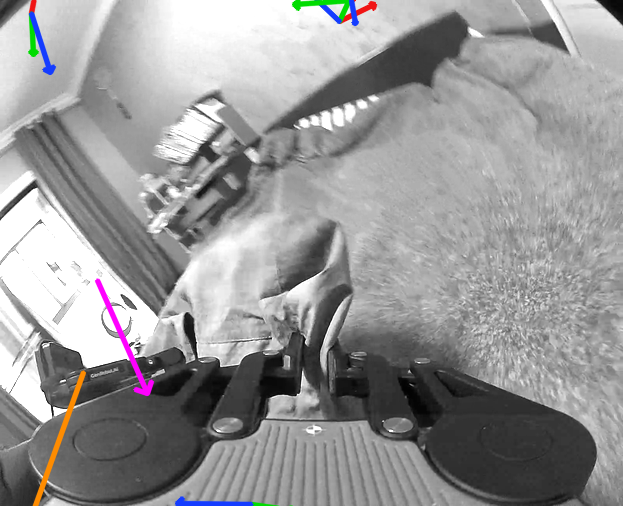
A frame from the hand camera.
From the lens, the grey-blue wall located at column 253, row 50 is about 1.56 m away.
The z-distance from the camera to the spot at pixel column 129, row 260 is 2.37 m.
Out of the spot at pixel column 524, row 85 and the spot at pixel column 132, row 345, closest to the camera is the spot at pixel column 524, row 85.
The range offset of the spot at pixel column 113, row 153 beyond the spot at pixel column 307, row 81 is 0.85 m.
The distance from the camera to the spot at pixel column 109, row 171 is 2.45 m.
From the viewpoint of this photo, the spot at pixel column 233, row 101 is 1.89 m away.
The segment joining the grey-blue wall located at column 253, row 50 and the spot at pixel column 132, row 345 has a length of 3.75 m.
